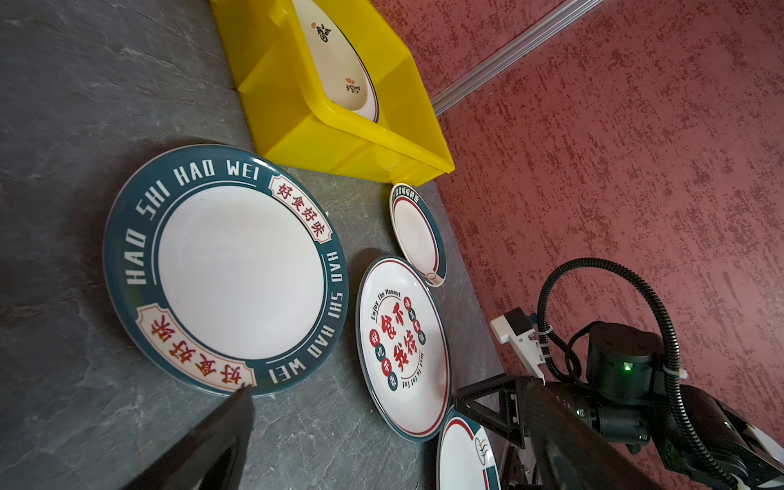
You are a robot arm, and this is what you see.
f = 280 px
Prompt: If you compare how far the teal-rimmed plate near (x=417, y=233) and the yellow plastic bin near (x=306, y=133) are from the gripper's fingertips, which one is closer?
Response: The yellow plastic bin.

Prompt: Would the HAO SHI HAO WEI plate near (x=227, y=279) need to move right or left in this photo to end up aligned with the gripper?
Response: Right.

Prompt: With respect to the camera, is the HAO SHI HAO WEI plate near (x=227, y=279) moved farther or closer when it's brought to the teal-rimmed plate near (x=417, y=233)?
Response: Farther.

